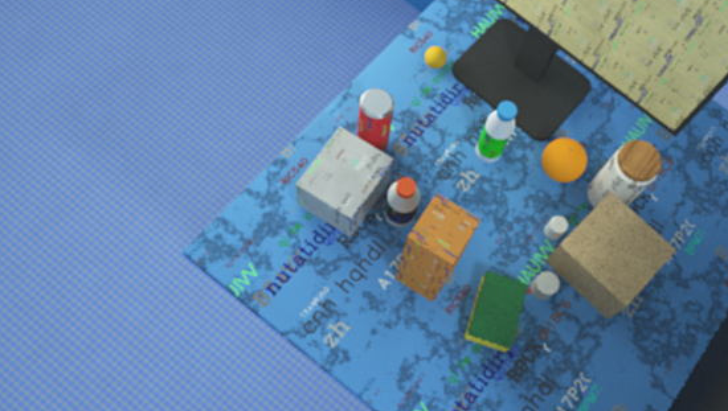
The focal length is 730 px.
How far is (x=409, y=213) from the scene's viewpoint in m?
1.142

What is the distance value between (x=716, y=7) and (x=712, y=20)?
0.022 metres

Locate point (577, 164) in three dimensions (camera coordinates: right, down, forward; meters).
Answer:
(0.354, -0.068, 1.184)

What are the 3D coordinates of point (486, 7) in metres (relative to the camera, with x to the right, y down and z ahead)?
(0.231, -0.374, 1.371)

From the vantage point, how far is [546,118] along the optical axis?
1.275 meters

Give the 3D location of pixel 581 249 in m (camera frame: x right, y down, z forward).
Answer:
(0.338, 0.067, 1.105)

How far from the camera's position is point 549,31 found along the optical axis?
3.809 ft

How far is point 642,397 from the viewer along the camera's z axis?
1104mm

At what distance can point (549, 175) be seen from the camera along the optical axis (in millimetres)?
1209

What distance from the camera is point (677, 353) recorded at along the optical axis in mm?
1133

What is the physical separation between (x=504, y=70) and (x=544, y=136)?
146 mm

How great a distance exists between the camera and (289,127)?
2.299m

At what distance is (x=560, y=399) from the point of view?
1.098 metres

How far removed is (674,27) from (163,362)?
156.7 centimetres

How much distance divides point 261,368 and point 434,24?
1.104 meters

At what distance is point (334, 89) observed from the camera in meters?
2.358
